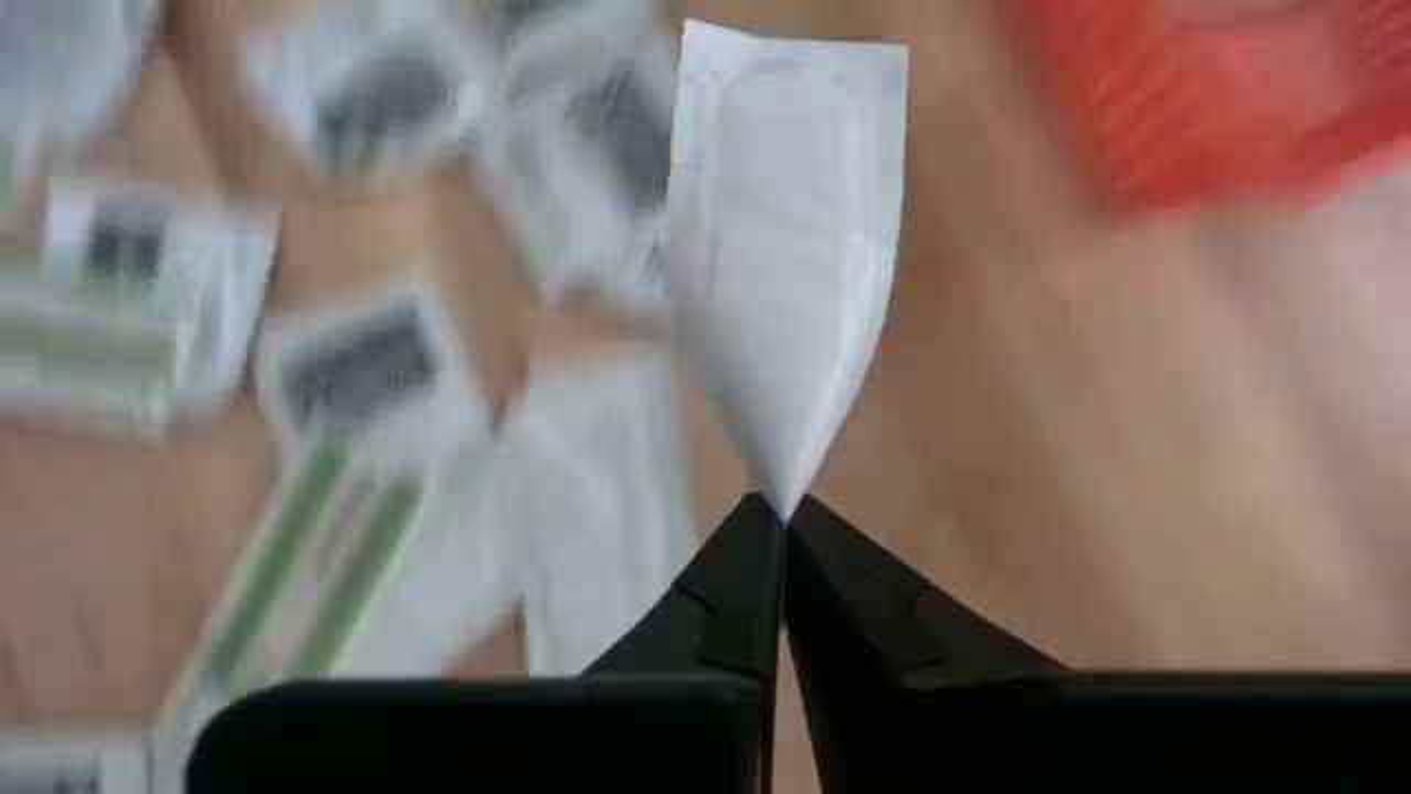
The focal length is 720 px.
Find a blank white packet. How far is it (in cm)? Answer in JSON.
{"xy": [76, 762], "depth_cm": 17.0}
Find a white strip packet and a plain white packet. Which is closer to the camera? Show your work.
White strip packet: at (600, 514), depth ~ 17.7 cm
Plain white packet: at (810, 290), depth ~ 11.0 cm
Compare the depths: 11.0 < 17.7
Answer: plain white packet
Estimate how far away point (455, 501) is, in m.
0.176
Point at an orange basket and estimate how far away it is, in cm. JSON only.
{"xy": [1182, 98], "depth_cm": 16.0}
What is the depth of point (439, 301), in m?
0.181
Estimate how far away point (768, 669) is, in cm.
6.1
